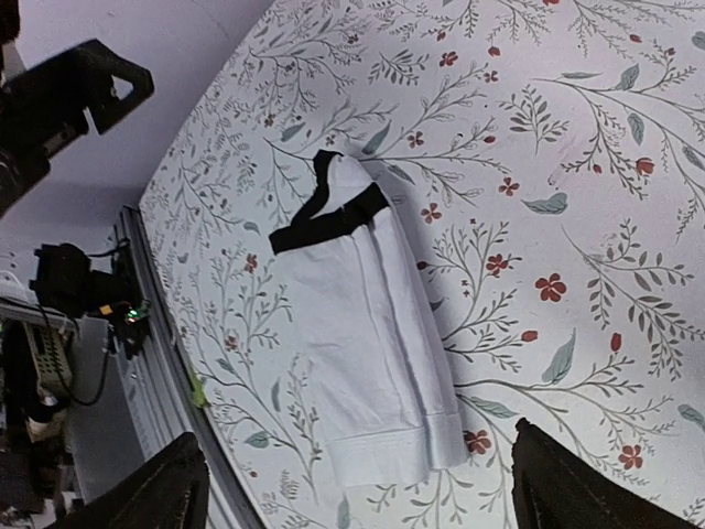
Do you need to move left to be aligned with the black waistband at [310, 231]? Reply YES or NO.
YES
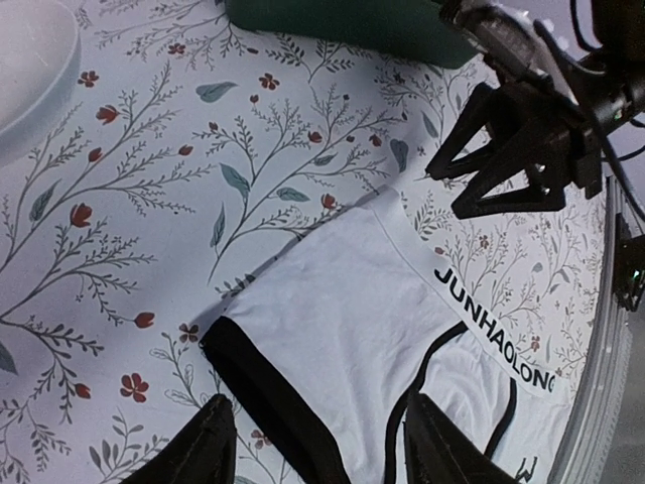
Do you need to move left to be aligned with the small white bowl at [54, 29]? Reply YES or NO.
YES
